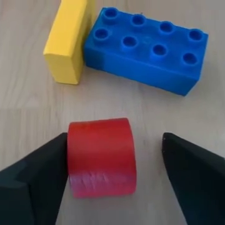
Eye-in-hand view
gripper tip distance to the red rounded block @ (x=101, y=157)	2.4 cm
